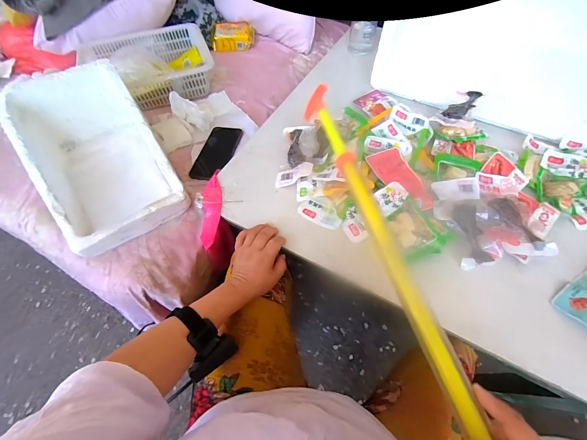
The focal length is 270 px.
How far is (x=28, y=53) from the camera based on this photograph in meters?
0.796

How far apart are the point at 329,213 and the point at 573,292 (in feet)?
1.277

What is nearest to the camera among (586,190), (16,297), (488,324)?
(488,324)

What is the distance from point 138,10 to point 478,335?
1.047m

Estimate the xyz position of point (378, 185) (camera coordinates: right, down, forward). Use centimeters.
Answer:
(15.6, -6.3, 49.8)

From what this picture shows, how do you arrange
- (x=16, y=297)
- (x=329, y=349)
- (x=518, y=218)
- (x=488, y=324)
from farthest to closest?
(x=16, y=297) > (x=329, y=349) > (x=518, y=218) > (x=488, y=324)

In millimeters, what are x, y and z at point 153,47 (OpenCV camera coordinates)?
(-413, -507, 802)

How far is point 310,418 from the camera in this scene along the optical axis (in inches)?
11.61

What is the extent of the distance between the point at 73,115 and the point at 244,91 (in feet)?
1.324

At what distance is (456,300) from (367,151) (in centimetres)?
30.6

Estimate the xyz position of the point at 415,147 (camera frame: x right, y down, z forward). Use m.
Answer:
(0.251, -0.149, 0.562)

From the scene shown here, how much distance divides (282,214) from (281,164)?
0.116 m

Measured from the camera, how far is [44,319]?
844 millimetres

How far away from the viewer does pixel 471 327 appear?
15.75 inches

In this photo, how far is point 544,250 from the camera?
41.9cm

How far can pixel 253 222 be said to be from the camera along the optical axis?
49.0 cm

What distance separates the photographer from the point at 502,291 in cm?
42.9

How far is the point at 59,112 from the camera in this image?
58.9 cm

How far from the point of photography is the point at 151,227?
0.527m

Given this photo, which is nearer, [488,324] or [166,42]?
[488,324]

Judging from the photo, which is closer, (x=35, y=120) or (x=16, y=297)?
(x=35, y=120)

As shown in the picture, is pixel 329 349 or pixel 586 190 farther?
pixel 329 349

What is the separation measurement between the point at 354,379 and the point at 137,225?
68.5cm
